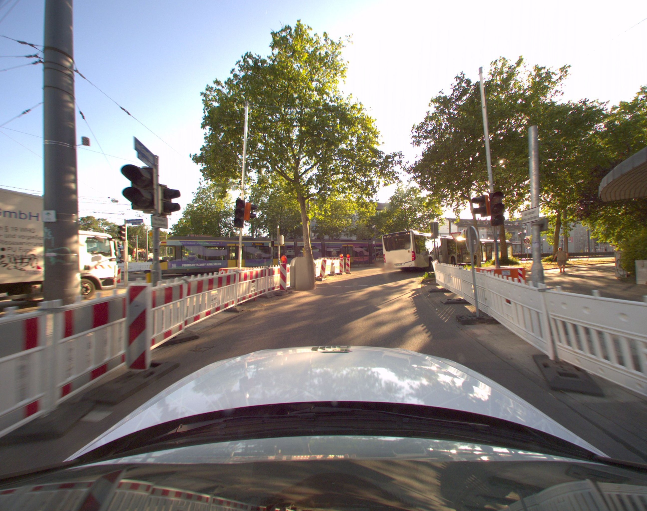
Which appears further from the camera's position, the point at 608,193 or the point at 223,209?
the point at 223,209

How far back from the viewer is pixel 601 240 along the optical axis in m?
30.1

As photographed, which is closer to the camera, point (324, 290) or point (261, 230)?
point (324, 290)

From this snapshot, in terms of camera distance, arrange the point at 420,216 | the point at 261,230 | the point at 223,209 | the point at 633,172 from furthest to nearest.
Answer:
the point at 223,209 → the point at 420,216 → the point at 261,230 → the point at 633,172

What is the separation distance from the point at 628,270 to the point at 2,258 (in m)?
19.9

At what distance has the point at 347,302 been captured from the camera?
7843 millimetres

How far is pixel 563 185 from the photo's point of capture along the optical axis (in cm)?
2061

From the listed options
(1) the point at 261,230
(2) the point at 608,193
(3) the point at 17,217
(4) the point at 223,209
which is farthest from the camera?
(4) the point at 223,209

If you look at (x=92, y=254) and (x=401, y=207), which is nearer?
(x=92, y=254)

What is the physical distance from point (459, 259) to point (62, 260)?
1083 inches

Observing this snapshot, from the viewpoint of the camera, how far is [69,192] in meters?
6.64

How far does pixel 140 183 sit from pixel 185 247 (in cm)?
1759

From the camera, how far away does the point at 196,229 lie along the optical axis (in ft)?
166

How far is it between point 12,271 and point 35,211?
1.78m

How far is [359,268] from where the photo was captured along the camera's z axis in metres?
24.7

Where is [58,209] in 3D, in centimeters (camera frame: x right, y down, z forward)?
(-719, -116, 645)

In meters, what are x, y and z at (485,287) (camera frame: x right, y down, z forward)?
(3.50, 0.73, 5.37)

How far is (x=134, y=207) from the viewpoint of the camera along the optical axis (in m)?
4.33

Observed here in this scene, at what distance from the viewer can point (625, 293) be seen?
6.85 m

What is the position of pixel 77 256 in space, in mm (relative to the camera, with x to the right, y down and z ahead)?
(-7079, 77, 6843)

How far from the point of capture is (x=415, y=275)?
657 inches

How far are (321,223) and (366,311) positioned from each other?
1599 inches

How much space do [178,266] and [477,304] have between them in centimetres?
2095
